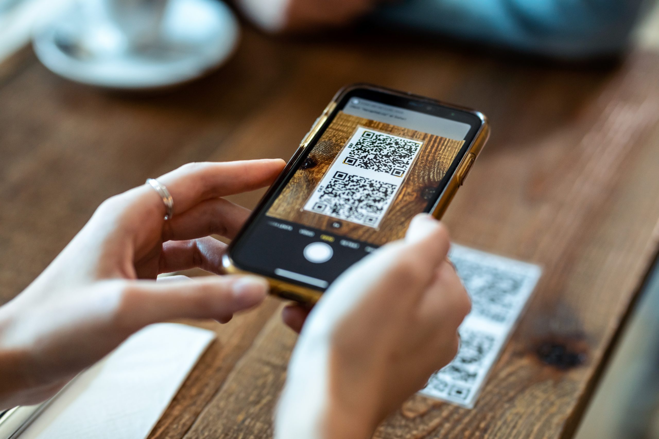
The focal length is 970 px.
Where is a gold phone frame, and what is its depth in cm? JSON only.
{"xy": [305, 143], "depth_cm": 49.8}
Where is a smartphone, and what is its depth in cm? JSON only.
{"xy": [355, 187], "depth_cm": 48.0}
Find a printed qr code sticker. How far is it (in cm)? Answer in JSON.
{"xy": [484, 321], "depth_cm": 54.4}
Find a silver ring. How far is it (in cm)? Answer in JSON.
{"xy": [163, 196], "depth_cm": 45.9}
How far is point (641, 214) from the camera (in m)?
0.625
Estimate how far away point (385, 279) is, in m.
0.391
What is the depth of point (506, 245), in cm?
59.8
